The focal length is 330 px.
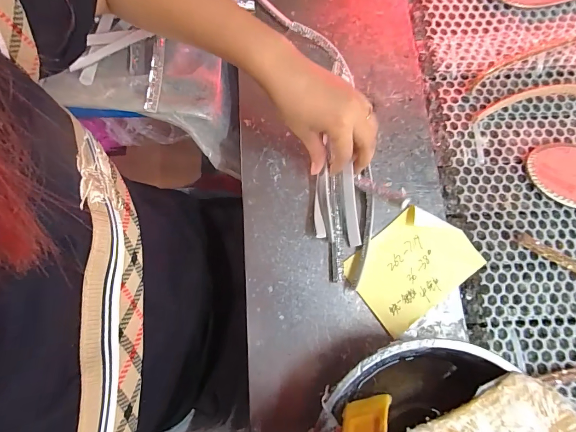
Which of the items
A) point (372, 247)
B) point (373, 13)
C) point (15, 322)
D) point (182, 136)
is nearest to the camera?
point (15, 322)

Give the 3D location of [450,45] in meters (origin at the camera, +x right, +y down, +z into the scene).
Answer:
(0.230, -0.242, 0.465)

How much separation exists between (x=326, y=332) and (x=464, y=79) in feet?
1.253

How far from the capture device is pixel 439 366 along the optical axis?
330 millimetres

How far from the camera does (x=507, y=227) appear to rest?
397 mm

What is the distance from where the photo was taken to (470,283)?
389mm

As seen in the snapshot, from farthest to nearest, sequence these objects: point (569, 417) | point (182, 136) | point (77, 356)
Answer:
point (182, 136) > point (569, 417) > point (77, 356)

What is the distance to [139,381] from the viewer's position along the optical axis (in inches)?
9.90

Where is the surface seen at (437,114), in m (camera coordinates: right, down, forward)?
(0.200, -0.136, 0.441)

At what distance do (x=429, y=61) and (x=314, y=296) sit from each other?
1.176ft

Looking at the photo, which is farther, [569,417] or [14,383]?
[569,417]

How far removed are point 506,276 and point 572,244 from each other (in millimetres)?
101

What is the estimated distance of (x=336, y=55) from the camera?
0.422 meters

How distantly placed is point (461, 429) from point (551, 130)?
0.392m

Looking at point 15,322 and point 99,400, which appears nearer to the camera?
point 15,322

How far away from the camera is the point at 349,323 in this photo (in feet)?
1.165

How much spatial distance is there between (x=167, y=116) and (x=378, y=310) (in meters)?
0.333

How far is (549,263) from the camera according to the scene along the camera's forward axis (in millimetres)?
387

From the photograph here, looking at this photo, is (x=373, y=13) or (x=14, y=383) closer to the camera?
(x=14, y=383)

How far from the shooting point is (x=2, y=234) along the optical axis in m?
0.087

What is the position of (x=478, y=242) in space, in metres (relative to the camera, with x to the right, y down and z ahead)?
(0.225, 0.031, 0.389)

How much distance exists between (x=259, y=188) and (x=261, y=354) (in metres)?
0.182

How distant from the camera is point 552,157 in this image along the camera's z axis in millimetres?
416
